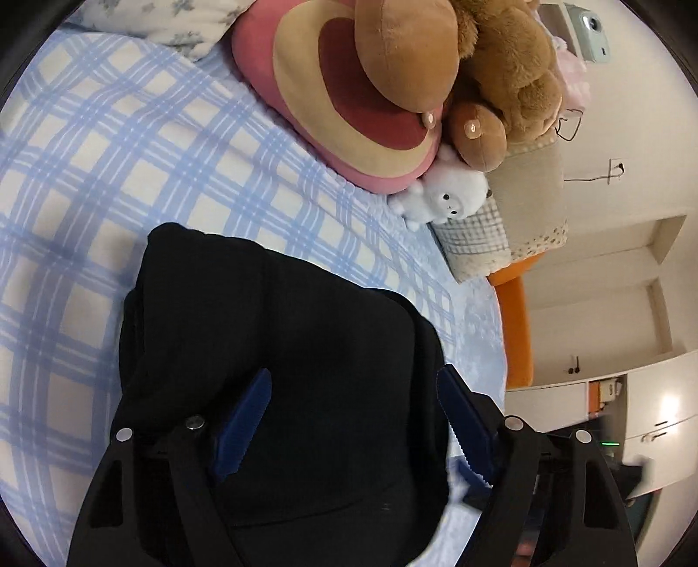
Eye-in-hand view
which of the surface at (487, 467) and the surface at (196, 125) does the camera see from farther away

The surface at (196, 125) is more distant.

Depth reading at the surface at (174, 106)?

10.9 cm from the camera.

Checking: how far is the surface at (501, 139) from my camera right now?

Maybe 27.0 cm.

